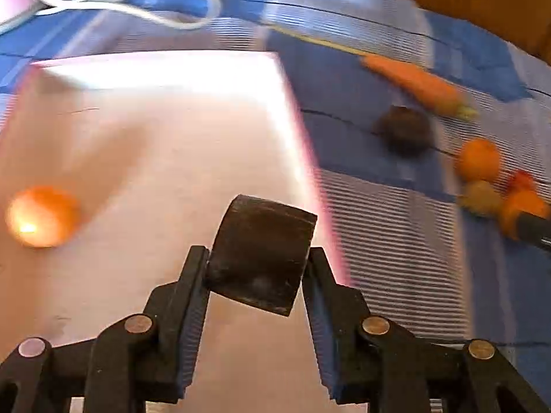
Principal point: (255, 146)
- The camera defines the axes x right, y down, z forward. What's the position of the dark cylinder relative to it in millimetres?
= 2, 28, 100
